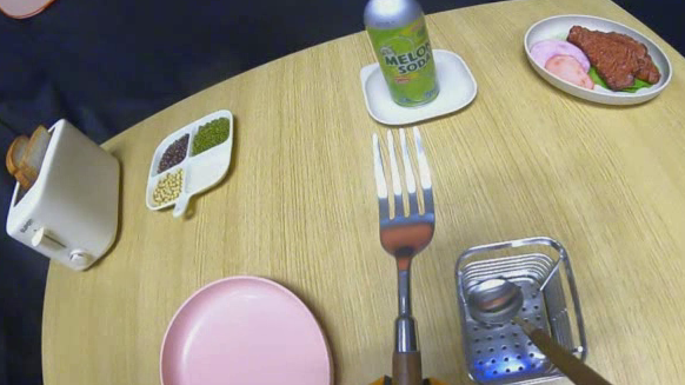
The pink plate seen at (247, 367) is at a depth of 12.9 in.
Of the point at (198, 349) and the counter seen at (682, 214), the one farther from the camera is the point at (198, 349).
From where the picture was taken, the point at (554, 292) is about 9.7 in away.
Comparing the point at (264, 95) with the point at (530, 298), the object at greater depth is the point at (264, 95).
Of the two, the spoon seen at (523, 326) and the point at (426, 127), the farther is the point at (426, 127).
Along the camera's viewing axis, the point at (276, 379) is 12.2 in out.
